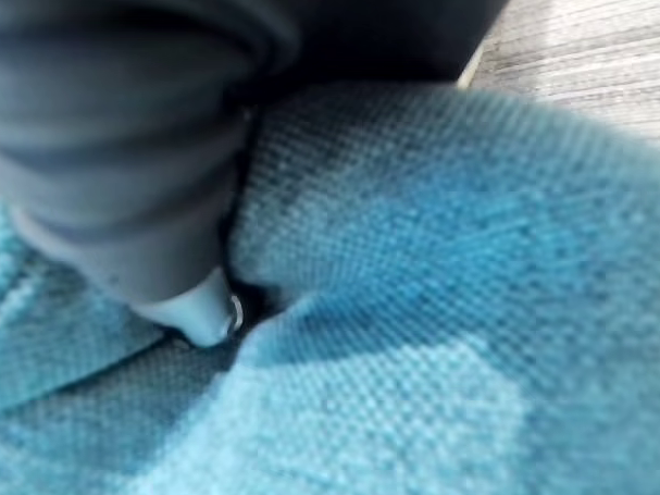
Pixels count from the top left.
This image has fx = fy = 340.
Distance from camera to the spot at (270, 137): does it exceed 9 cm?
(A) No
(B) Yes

A

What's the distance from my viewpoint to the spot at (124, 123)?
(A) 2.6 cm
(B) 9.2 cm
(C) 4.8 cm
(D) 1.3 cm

C

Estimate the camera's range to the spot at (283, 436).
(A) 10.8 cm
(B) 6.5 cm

B

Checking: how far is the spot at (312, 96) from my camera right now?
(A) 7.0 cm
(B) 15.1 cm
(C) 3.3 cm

A

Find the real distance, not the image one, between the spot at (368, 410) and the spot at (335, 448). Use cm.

0.9 cm

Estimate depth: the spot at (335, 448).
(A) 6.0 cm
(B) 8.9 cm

A

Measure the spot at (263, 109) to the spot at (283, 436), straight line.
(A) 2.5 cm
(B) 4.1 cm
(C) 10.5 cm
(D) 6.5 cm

D

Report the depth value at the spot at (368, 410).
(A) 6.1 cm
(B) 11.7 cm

A

